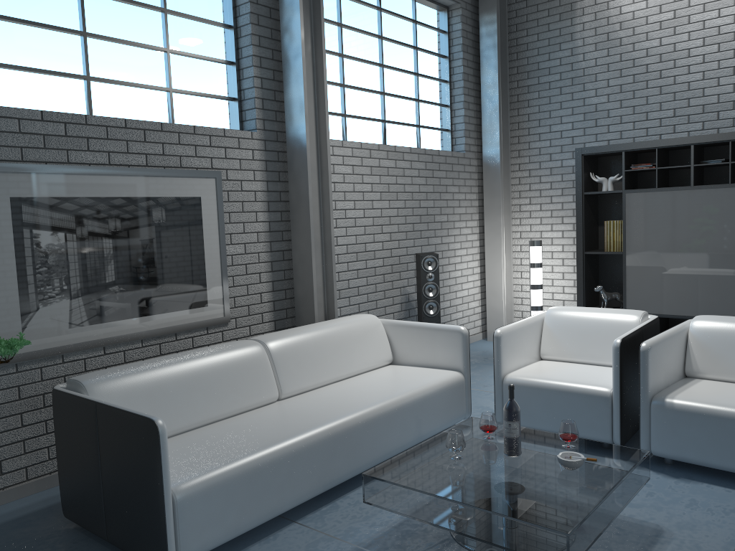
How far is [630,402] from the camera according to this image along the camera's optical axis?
3.59 metres

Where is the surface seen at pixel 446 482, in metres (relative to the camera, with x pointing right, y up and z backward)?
(0.32, -0.83, -2.55)

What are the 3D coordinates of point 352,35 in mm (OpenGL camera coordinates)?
(-127, 2072, -5492)

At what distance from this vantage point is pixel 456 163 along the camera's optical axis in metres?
6.46

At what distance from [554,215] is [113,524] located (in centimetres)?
520

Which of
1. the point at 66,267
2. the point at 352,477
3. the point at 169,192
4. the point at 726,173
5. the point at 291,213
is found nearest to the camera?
the point at 352,477

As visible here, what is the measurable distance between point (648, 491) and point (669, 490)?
10cm

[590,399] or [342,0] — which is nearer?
[590,399]

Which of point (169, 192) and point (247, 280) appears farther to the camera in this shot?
point (247, 280)

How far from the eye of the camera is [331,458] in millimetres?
3073

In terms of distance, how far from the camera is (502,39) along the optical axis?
6.63 m

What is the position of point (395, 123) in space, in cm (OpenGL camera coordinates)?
(27, 142, -597)

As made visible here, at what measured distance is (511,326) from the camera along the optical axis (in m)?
4.00

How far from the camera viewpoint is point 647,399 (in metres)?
3.34

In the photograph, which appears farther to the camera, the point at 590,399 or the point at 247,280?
the point at 247,280

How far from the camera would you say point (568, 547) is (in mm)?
2116

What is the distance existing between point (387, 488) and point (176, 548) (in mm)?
899

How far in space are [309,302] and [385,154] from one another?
171 cm

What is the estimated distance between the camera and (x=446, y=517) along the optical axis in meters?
2.51

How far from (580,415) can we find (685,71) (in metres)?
3.70

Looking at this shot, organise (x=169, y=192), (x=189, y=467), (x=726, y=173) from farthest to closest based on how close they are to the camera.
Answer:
(x=726, y=173)
(x=169, y=192)
(x=189, y=467)

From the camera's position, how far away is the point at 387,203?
5606mm

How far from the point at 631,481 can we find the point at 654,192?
3.44 m
